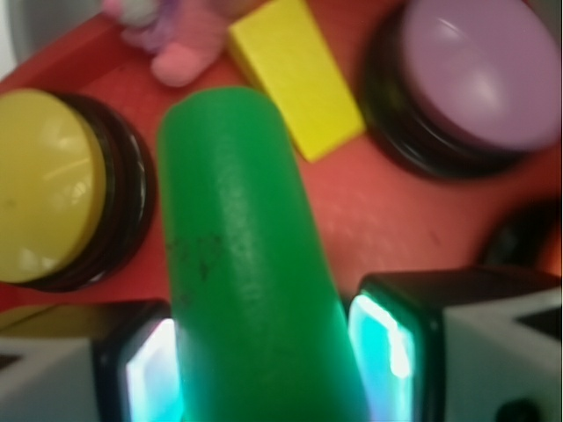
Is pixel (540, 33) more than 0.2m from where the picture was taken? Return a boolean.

false

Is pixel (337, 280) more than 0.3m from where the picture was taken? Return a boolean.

false

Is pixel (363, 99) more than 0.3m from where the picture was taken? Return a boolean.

false

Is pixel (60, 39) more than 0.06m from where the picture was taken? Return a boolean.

true

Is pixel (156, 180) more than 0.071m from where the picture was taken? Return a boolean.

true

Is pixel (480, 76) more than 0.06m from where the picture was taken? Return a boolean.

true

